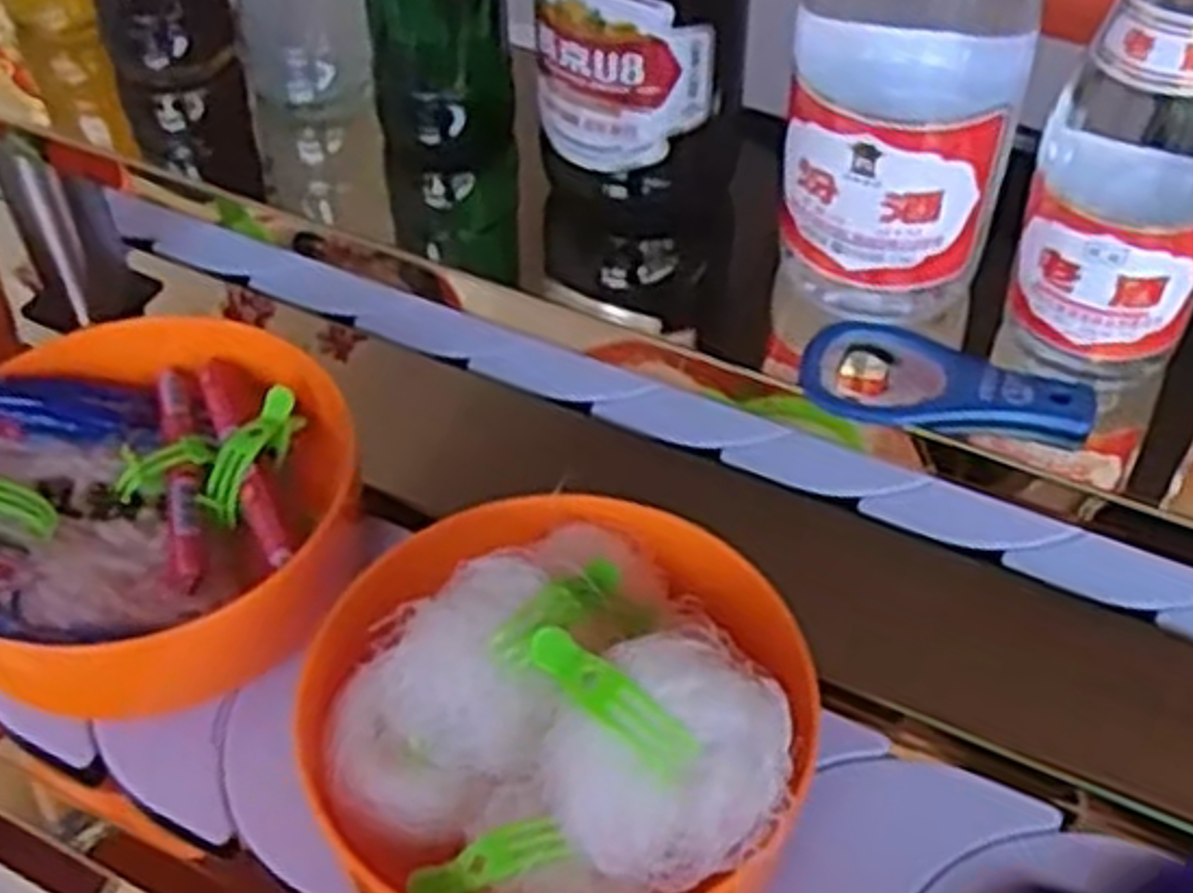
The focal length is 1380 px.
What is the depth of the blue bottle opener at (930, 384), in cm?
45.5
